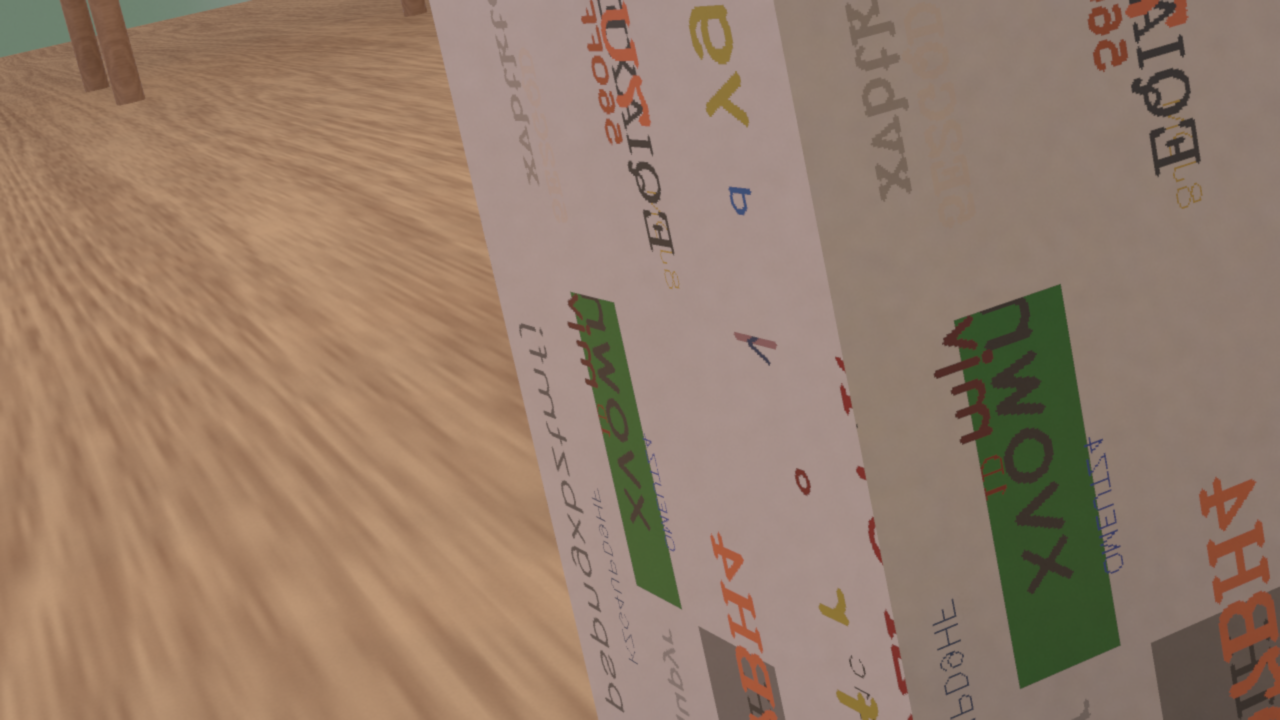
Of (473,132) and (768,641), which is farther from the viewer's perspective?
(473,132)

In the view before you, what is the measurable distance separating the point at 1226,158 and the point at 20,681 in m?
0.245

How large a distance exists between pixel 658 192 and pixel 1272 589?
0.262 ft

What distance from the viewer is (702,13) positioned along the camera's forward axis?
196 millimetres

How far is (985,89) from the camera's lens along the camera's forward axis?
0.194 metres

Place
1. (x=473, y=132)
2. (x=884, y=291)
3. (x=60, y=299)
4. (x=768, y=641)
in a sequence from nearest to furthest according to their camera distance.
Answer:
(x=884, y=291) → (x=768, y=641) → (x=473, y=132) → (x=60, y=299)

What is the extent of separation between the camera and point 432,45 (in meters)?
1.788

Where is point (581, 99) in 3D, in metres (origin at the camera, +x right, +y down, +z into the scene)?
(-0.007, -0.030, 0.229)

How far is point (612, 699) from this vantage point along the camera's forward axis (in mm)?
281

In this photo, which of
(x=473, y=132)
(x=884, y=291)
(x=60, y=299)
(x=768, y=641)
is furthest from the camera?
(x=60, y=299)

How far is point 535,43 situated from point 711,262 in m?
0.042

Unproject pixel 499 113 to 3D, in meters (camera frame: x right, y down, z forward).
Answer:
(-0.018, -0.031, 0.253)

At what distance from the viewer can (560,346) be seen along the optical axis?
25.8 centimetres

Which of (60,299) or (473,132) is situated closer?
(473,132)

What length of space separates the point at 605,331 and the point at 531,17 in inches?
1.52

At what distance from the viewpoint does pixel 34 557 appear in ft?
1.446

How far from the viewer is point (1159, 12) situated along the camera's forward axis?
0.202 metres

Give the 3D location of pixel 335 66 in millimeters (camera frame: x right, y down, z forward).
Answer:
(-272, -263, 1792)

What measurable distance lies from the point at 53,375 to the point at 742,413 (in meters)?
0.473

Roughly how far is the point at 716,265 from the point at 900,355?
0.083ft

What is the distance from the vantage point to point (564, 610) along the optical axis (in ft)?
1.112

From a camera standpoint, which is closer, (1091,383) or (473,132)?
(1091,383)

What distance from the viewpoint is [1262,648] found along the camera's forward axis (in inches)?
8.63
